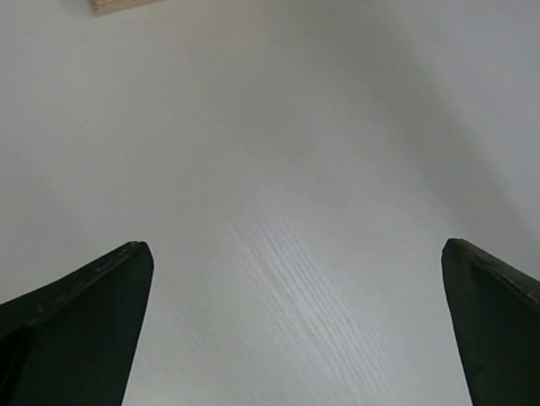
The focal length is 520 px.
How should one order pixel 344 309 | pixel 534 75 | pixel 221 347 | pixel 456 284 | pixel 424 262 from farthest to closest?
pixel 534 75 → pixel 424 262 → pixel 344 309 → pixel 221 347 → pixel 456 284

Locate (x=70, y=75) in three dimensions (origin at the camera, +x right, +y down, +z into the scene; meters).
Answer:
(-0.148, -0.095, 0.384)

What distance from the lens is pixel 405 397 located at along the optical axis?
1.337ft

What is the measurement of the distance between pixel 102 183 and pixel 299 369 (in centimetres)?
19.9

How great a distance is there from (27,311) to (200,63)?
13.82 inches

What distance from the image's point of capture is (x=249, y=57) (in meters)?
0.44

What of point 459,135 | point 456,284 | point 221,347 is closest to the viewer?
point 456,284

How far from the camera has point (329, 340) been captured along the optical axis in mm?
399

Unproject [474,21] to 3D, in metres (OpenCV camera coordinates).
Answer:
(0.218, -0.193, 0.532)

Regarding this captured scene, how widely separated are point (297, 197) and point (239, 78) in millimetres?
110

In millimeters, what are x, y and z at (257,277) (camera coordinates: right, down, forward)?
(-9, 56, 393)

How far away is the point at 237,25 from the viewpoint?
439 mm

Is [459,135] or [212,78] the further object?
[459,135]

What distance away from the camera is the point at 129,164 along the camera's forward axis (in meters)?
0.38

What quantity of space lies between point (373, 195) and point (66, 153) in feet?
0.81

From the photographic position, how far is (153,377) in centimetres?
35.4

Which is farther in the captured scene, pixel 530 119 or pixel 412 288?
pixel 530 119

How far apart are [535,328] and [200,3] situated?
40.8cm

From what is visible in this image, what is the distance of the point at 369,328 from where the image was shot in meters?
0.41

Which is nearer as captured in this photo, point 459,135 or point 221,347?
point 221,347

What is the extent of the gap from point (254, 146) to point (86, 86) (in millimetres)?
135

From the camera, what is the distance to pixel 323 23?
468mm

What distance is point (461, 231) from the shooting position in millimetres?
462
